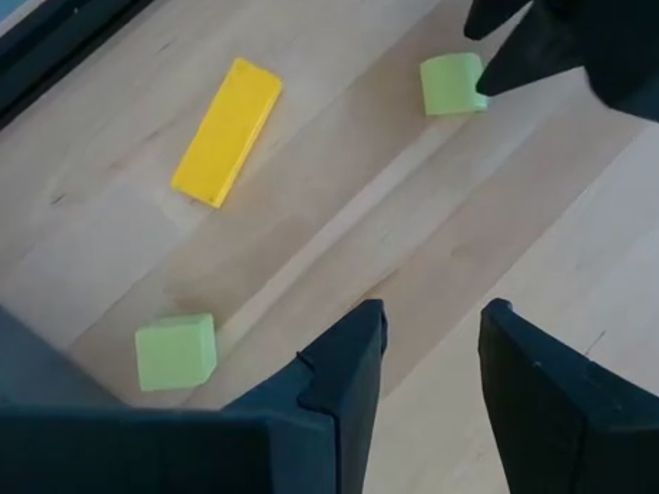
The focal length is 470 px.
From the end effector fingertips to the yellow block at x=249, y=88 it is one hundred eighty-two millimetres.
From the end effector fingertips to the light green block at x=176, y=342 it is one hundred fifty-six millimetres.
